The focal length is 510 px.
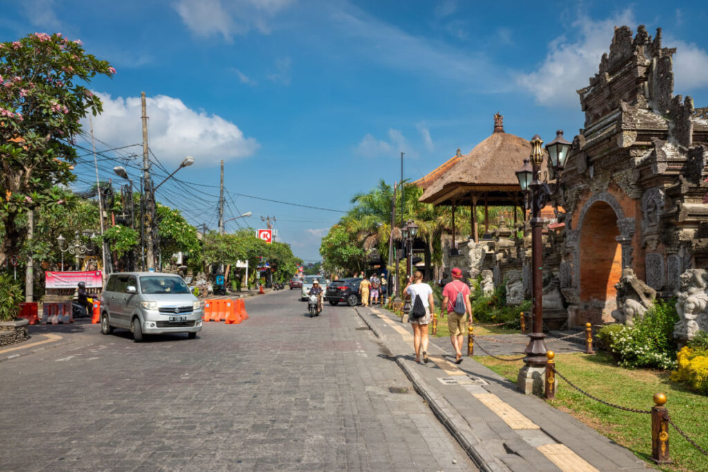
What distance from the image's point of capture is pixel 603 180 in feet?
43.2

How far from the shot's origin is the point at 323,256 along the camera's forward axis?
53.7 metres

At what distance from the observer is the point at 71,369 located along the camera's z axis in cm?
961

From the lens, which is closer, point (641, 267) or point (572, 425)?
point (572, 425)

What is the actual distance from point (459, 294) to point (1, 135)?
11343 millimetres

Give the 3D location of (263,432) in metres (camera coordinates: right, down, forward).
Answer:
(-1.00, 2.17, 5.67)

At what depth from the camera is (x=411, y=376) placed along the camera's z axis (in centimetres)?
880

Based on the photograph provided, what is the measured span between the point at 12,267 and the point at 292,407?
2808 cm

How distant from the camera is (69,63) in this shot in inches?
514

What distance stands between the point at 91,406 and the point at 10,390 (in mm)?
2136

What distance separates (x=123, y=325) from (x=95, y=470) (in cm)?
1095

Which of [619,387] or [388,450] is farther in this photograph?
[619,387]

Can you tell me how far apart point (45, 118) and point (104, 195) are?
16169mm

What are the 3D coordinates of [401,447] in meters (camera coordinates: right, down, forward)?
(0.48, 2.16, 5.25)

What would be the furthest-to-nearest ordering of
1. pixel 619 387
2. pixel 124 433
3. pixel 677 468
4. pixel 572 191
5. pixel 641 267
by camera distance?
1. pixel 572 191
2. pixel 641 267
3. pixel 619 387
4. pixel 124 433
5. pixel 677 468

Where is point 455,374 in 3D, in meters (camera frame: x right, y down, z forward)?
(1.80, 2.44, 9.09)

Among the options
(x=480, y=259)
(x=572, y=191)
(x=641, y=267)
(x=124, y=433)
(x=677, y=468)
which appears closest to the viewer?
(x=677, y=468)

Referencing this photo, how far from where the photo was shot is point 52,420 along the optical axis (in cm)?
609

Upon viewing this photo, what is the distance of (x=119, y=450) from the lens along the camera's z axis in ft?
16.4

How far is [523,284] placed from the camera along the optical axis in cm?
1720

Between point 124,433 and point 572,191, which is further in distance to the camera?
point 572,191

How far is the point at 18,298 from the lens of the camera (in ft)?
52.4

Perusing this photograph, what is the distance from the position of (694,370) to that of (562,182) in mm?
8795
